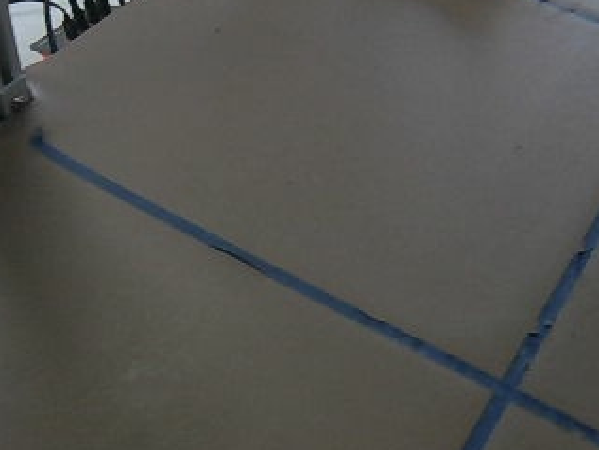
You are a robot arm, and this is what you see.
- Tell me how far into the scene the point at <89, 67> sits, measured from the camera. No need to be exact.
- About 65 centimeters from the camera.
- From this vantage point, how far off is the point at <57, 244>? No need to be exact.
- The depth is 53 centimeters.
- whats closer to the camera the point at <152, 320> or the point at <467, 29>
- I'd say the point at <152, 320>.
